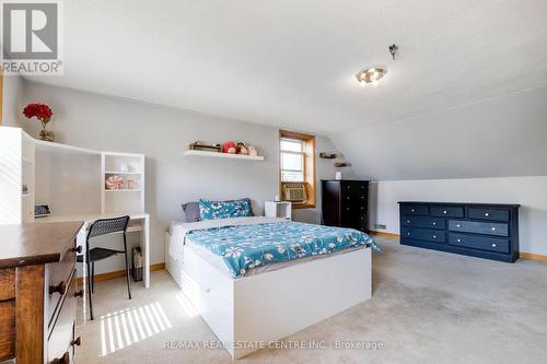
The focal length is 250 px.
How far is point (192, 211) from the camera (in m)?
3.52
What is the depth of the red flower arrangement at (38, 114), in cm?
257.8
